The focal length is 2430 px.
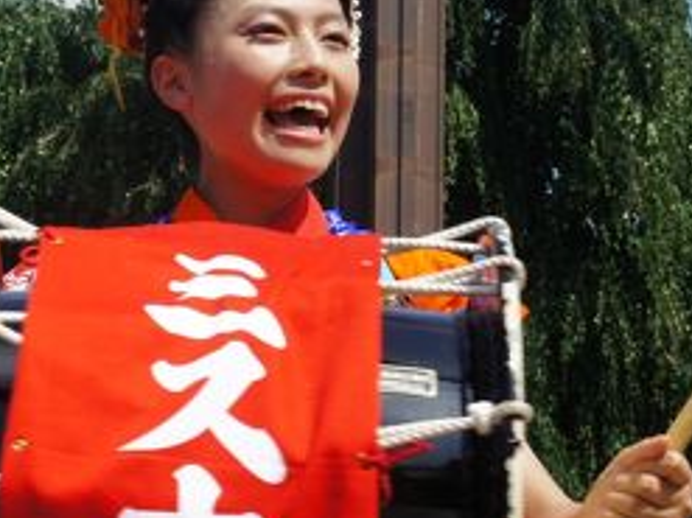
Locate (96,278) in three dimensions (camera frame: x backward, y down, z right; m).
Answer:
(-2.84, 0.02, -0.29)

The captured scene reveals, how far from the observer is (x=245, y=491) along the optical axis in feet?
8.64

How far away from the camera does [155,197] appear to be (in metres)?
20.4

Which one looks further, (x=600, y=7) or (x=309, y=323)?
(x=600, y=7)

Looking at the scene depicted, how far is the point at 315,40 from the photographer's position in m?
3.64

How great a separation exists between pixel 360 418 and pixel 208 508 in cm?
21

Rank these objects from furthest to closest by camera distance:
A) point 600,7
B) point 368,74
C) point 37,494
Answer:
point 600,7 > point 368,74 > point 37,494

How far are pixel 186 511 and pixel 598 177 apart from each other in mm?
17752

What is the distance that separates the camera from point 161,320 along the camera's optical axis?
9.08 feet

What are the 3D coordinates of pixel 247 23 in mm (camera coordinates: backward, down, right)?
(-3658, -354, -147)

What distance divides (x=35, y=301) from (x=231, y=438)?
319 millimetres

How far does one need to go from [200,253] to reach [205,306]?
116mm

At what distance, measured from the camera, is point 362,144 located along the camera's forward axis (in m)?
7.80

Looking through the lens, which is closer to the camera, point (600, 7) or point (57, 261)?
point (57, 261)

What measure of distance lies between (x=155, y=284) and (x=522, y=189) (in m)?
17.8

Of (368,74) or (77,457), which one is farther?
(368,74)

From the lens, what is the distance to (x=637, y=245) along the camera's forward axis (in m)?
20.2

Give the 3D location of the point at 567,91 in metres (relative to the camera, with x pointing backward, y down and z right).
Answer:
(-20.12, -1.38, 1.81)

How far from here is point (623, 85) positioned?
66.3 feet

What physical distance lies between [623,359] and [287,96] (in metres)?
16.8

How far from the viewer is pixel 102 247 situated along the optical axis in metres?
2.90

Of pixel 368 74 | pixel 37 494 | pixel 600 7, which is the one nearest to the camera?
pixel 37 494

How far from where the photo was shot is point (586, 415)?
66.9 feet
